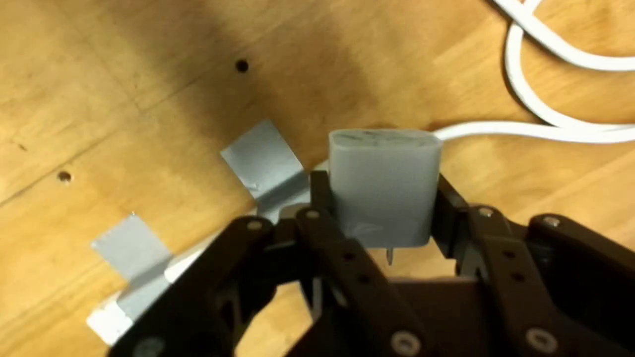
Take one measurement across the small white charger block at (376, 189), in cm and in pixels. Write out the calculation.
Physical size ≈ 4.1 cm
Opposite edges: (332, 189), (436, 189)
Apparent size = 436 − 332 = 104 px
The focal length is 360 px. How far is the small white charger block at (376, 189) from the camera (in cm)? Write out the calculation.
Depth = focal length × physical size / apparent size = 360 × 4.1 / 104 = 14.2 cm
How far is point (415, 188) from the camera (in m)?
0.143
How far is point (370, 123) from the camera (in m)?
0.279
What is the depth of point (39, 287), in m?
0.302
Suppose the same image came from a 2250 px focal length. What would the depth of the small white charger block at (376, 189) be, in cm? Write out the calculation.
Depth = focal length × physical size / apparent size = 2250 × 4.1 / 104 = 88.7 cm
